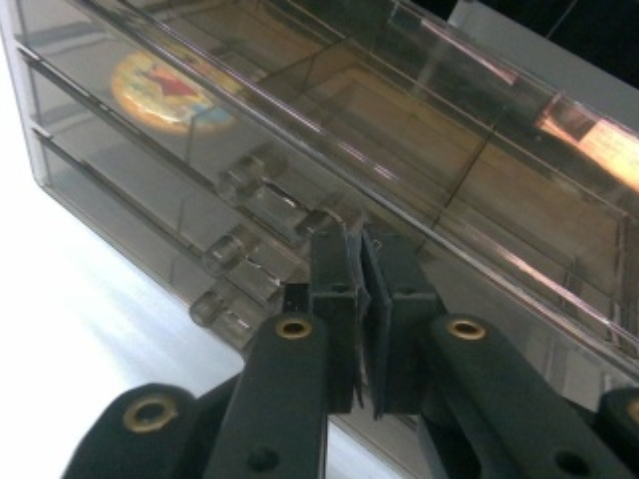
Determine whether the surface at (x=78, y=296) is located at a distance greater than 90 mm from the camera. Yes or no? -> yes
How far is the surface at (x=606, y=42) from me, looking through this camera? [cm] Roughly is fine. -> 141 cm
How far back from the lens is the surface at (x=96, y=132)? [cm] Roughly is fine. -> 15 cm
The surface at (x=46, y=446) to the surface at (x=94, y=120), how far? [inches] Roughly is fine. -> 4 in
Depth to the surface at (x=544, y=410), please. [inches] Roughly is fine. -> 2 in
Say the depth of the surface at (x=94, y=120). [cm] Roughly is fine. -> 15 cm
